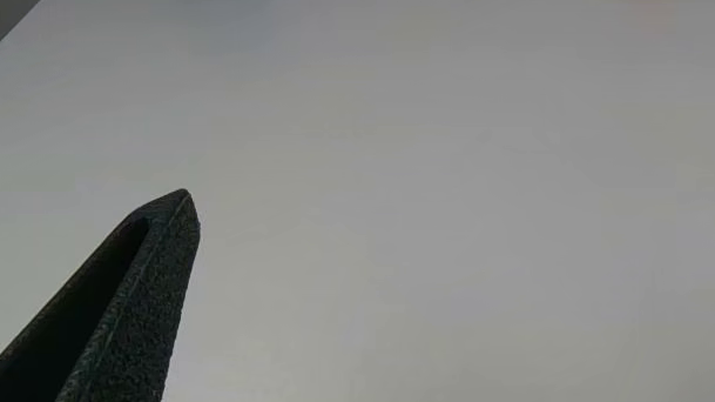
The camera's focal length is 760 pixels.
Q1. What depth does the camera see the desk at (452, 286) at?
A1. 28.3 cm

Q2. What's the distance from my viewpoint to the spot at (706, 179)?
A2. 31.6 cm

Q3. Can you tell if the spot at (307, 106) is closer to the camera than the spot at (323, 400)?
A3. no

Q4. Has the spot at (390, 59) got more than 30 cm of space between it and the camera?
A4. yes

Q5. What distance is there between the spot at (706, 179) and the desk at (452, 286)?
A5. 12.8 cm

